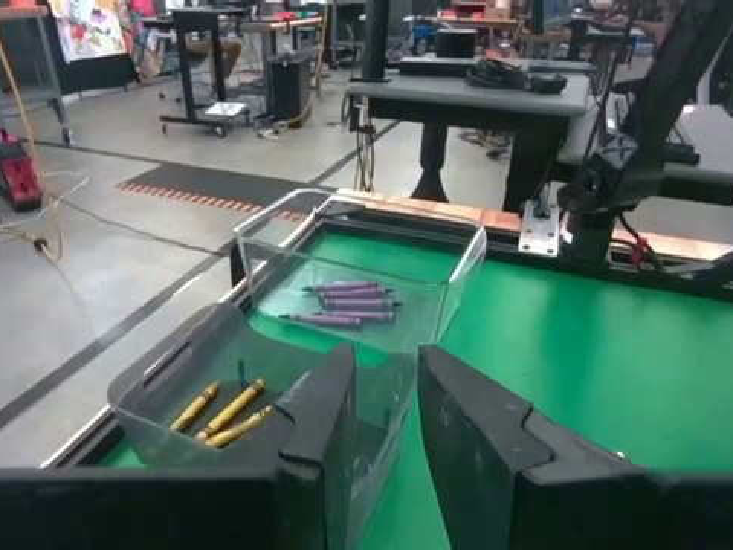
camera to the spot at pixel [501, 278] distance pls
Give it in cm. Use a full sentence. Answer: The spot at pixel [501, 278] is at a depth of 63.9 cm.
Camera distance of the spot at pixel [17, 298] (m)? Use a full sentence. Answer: The spot at pixel [17, 298] lies at roughly 2.058 m from the camera.
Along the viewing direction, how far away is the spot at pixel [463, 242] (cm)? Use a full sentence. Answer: The spot at pixel [463, 242] lies at roughly 69.9 cm from the camera.
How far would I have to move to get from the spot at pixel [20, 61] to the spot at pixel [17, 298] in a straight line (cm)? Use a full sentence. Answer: The straight-line distance between the spot at pixel [20, 61] and the spot at pixel [17, 298] is 257.1 cm.
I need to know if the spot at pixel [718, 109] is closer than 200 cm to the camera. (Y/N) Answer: Y
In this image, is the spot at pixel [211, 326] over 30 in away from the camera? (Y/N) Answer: N
